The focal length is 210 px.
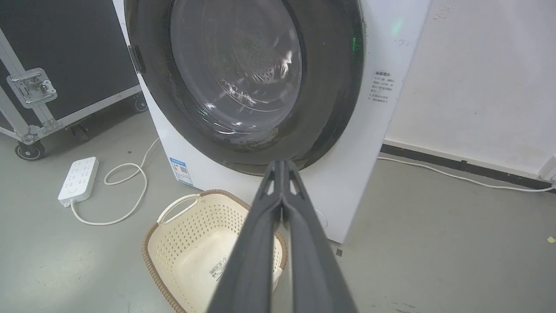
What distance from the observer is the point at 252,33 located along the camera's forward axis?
0.398m

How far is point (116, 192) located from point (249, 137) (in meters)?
0.654

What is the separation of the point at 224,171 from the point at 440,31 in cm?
81.3

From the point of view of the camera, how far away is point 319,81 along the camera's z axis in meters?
0.321

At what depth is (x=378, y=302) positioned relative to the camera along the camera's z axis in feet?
1.665

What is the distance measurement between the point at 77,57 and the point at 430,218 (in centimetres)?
151.9

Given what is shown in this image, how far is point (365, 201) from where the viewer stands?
754mm

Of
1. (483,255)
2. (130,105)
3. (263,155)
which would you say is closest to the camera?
(263,155)

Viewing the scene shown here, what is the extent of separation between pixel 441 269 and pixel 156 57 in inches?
35.36

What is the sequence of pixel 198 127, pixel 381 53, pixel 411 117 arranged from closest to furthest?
pixel 381 53 → pixel 198 127 → pixel 411 117

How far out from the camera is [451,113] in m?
0.770

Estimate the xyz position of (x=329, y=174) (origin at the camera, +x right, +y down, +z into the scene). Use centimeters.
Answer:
(11.6, 4.2, 46.6)

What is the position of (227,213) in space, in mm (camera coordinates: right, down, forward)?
(-140, 170, 613)

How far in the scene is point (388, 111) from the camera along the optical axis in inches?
13.34

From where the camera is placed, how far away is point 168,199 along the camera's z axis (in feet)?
2.465

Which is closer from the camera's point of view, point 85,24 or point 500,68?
point 500,68

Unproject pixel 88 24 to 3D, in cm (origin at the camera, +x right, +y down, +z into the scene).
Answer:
(-81.5, -56.2, 87.9)

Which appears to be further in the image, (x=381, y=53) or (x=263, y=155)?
(x=263, y=155)

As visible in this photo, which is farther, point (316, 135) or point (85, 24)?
point (85, 24)

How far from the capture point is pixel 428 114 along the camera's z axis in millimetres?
807

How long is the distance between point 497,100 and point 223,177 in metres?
0.946

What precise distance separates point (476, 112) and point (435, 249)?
51.3cm

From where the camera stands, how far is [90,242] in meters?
0.619
